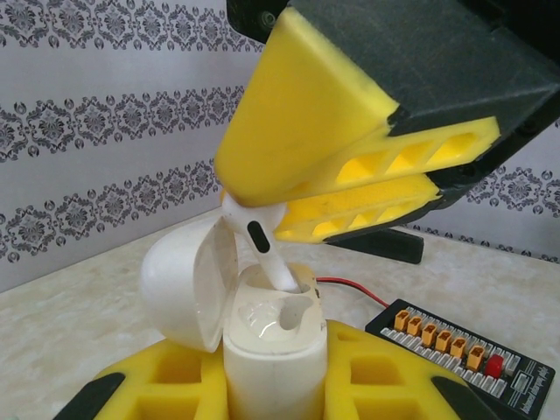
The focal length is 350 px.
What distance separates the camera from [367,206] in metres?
0.10

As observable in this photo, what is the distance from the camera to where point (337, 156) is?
0.213ft

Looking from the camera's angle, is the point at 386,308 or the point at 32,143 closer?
the point at 386,308

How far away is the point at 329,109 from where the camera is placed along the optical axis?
0.211 feet

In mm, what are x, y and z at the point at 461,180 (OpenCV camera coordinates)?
(58, -10, 105)

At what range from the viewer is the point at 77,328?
1.255 feet

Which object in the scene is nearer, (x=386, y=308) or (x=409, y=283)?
(x=386, y=308)

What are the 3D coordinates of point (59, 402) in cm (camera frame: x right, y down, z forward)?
(-18.6, 16.4, 29.5)

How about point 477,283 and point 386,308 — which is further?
point 477,283

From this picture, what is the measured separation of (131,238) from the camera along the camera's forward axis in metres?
0.59

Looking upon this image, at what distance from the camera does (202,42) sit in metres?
0.62

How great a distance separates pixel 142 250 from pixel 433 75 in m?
0.56

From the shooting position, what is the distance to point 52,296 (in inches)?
17.48

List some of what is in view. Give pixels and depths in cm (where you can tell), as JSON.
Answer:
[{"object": "black board", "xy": [446, 337], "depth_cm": 31.9}, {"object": "charging case", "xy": [273, 354], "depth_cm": 5.7}, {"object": "white earbud", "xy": [261, 248], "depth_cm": 8.0}, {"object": "thin red wire", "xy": [358, 285]}]

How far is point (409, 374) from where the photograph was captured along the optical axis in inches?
2.44

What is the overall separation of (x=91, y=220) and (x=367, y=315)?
16.87 inches

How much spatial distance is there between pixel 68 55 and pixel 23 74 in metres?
0.06
